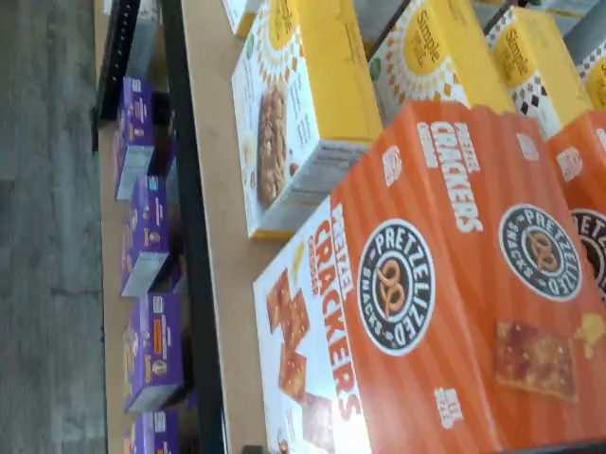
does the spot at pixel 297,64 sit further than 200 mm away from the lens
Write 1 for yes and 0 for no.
1
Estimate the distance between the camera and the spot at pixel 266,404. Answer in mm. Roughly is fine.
364
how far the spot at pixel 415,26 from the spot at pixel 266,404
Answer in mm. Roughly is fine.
296
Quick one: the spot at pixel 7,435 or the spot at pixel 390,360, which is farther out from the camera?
spot at pixel 7,435
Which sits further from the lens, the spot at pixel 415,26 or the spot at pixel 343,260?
spot at pixel 415,26
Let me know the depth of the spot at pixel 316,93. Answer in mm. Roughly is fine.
329
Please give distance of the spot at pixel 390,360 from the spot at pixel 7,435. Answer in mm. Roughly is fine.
896
